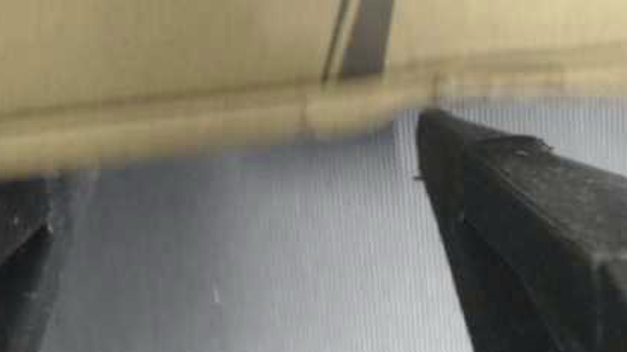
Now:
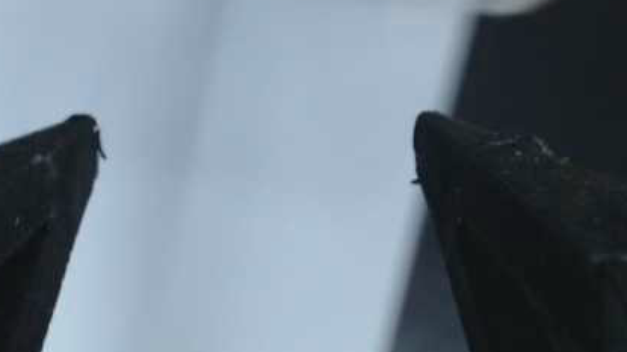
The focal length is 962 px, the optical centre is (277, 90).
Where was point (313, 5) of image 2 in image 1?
out of view
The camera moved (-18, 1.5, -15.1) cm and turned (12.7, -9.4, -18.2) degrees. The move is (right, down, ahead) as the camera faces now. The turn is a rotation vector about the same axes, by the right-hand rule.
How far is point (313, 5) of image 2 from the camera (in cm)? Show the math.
Match in image 1: out of view, so can't triangulate
Depth by eye: about 33.6 cm
